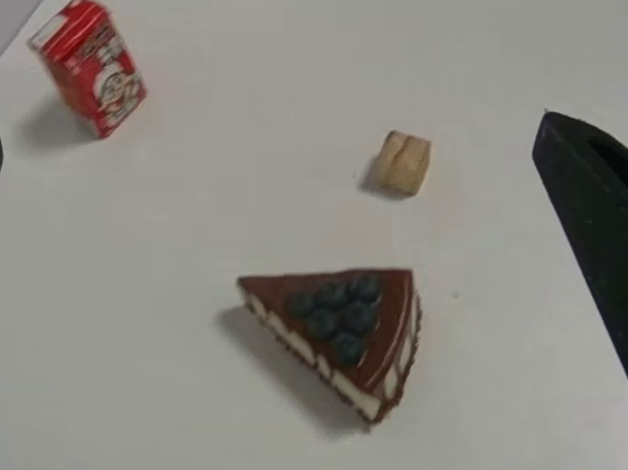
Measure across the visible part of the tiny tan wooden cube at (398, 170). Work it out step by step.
True span ≈ 3.4 cm
Opposite edges: (393, 192), (409, 135)
Span in pixels = sqrt((409 - 393)^2 + (192 - 135)^2) = 59 px
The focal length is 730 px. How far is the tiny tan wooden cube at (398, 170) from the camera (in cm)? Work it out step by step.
Depth = focal length * true span / span in pixels = 730 * 3.4 / 59 = 42.1 cm
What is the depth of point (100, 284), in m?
0.452
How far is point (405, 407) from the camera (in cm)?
37.3
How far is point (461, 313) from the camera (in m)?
0.392
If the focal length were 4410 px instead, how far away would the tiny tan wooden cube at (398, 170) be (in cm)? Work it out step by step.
Depth = focal length * true span / span in pixels = 4410 * 3.4 / 59 = 254.1 cm
